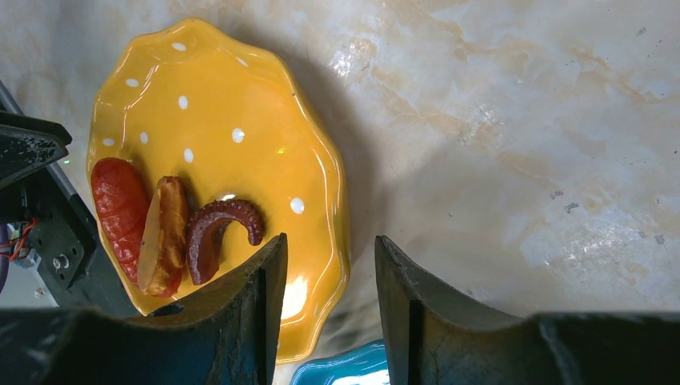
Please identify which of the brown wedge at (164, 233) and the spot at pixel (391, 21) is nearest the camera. Of the brown wedge at (164, 233) and the spot at pixel (391, 21), the camera is closer to the spot at pixel (391, 21).
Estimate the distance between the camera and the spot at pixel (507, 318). As far as I can tell, the spot at pixel (507, 318) is 2.7 inches from the camera.
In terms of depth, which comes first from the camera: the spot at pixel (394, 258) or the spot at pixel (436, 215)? In the comparison between the spot at pixel (394, 258) and the spot at pixel (436, 215), the closer to the camera is the spot at pixel (394, 258).
